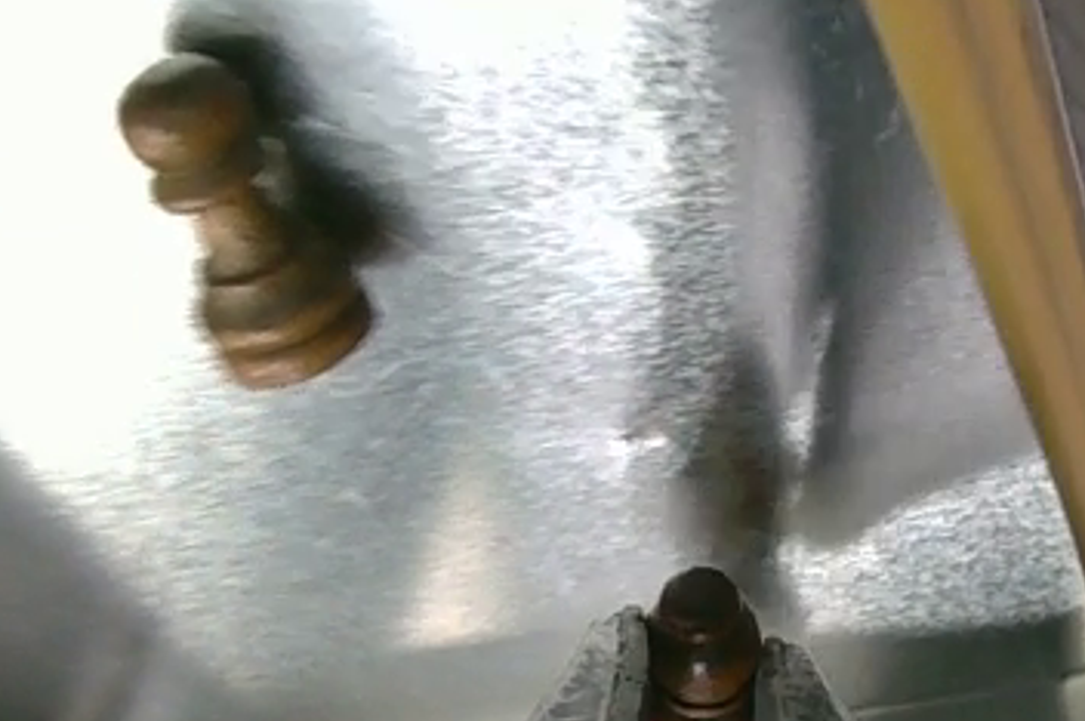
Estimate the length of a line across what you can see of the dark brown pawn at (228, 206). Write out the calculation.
Physical span ≈ 3.1 cm
Edges: (153, 69), (320, 375)
Span in pixels = √((320 − 153)² + (375 − 69)²) = 349 px
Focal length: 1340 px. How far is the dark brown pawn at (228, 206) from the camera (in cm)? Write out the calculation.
Distance = focal length × physical span / span in pixels = 1340 × 3.1 / 349 = 11.9 cm
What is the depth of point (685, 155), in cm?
12.7
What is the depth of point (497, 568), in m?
0.180
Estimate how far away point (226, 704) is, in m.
0.213
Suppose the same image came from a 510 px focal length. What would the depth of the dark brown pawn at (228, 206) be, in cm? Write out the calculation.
Distance = focal length × physical span / span in pixels = 510 × 3.1 / 349 = 4.5 cm
